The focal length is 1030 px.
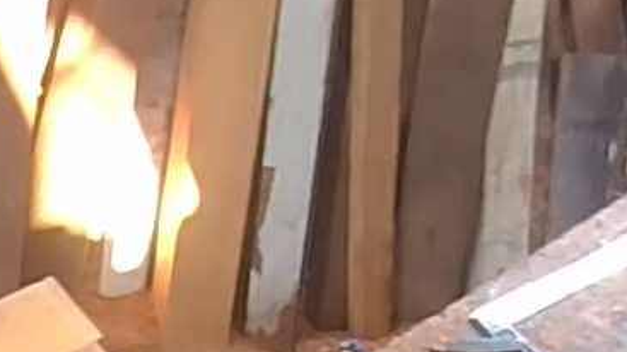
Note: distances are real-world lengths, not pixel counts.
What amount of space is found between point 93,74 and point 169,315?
13.88 inches

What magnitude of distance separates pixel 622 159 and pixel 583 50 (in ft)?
0.586

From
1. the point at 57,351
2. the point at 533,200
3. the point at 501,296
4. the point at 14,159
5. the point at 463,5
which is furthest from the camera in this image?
the point at 533,200

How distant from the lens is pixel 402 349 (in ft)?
3.468

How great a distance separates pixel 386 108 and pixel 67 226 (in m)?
0.468

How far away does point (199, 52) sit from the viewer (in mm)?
1350

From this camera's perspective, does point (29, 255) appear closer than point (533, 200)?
Yes

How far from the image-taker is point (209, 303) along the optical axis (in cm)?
144.8

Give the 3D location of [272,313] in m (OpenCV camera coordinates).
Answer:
(-0.060, 0.199, 1.507)

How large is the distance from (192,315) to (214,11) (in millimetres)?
424

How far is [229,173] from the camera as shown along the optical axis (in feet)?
4.577

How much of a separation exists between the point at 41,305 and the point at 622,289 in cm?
61.2

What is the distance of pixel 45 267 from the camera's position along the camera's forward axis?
1387 mm

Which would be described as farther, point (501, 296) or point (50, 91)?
point (50, 91)

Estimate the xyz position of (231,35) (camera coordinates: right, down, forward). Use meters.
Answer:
(-0.108, -0.185, 1.345)

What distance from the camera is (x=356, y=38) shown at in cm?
139.5

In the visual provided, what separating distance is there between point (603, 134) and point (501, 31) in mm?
328

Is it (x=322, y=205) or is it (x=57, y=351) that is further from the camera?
(x=322, y=205)

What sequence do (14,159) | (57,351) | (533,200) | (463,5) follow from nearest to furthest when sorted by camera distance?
(57,351)
(14,159)
(463,5)
(533,200)

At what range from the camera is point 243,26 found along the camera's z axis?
1.344 m

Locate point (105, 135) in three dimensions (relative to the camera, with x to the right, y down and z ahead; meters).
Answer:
(-0.277, -0.053, 1.350)

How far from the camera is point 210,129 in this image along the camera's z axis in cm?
136.4

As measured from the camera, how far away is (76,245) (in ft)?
4.581
